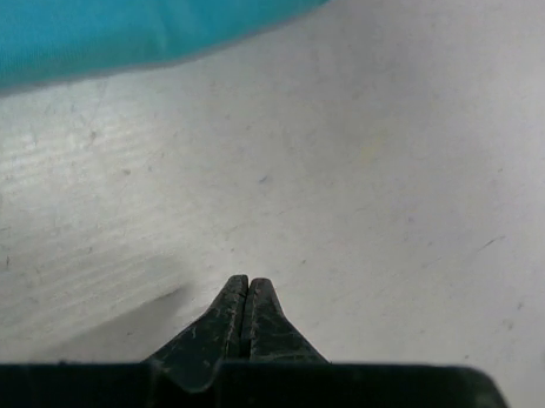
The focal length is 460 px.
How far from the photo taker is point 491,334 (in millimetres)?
270

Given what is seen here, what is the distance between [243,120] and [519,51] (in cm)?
21.5

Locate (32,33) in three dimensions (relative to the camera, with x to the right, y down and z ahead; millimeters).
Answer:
(-68, -48, 133)

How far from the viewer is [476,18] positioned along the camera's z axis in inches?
10.72

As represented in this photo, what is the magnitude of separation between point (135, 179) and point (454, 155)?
178mm

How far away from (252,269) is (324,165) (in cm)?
5.7

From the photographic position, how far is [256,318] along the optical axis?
0.343 ft

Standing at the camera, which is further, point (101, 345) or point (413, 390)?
point (101, 345)

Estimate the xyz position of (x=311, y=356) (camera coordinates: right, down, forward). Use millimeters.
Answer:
(7, 28, 83)

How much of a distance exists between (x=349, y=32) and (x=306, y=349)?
168 millimetres

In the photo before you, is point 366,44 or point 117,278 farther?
point 366,44

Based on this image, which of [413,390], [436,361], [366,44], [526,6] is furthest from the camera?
[526,6]

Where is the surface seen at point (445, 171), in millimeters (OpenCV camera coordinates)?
(93, -17, 251)

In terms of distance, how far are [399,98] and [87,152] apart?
152mm

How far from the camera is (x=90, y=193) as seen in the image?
14.7cm

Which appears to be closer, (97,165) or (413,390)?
(413,390)

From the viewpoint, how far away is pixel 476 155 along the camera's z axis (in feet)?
0.876

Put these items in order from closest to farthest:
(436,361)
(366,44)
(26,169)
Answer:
1. (26,169)
2. (366,44)
3. (436,361)

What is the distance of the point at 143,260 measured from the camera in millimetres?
155

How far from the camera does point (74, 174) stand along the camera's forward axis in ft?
0.475

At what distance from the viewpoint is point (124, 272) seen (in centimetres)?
15.2

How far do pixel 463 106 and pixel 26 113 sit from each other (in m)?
0.220

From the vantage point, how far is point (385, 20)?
22.9cm
